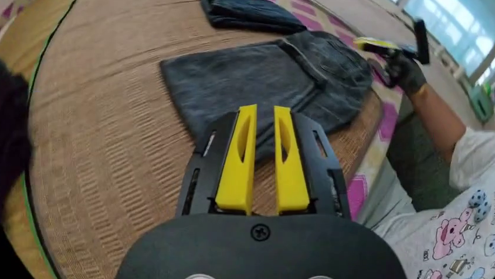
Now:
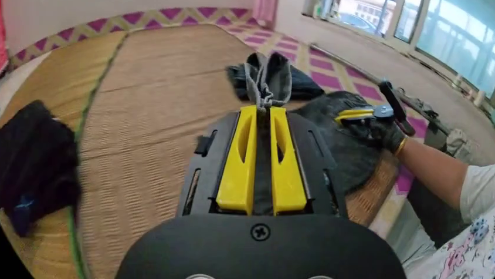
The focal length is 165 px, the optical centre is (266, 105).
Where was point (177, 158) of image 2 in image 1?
[135, 89]
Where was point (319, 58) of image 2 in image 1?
[301, 3]
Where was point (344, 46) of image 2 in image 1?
out of view
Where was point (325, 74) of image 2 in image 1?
[306, 17]
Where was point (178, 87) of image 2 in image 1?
[142, 16]
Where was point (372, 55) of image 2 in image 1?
[357, 9]
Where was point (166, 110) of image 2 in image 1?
[127, 39]
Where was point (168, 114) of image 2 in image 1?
[129, 43]
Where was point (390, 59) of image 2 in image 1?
[376, 15]
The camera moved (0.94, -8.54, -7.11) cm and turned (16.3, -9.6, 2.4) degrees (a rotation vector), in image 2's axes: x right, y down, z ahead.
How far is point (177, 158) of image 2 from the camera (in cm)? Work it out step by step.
Same point in image 1: (135, 89)
Lens distortion: too large to triangulate
Estimated depth ≈ 42.7 cm
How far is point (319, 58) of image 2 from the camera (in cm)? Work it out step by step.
Same point in image 1: (301, 3)
Lens distortion: too large to triangulate
Estimated depth ≈ 150.9 cm
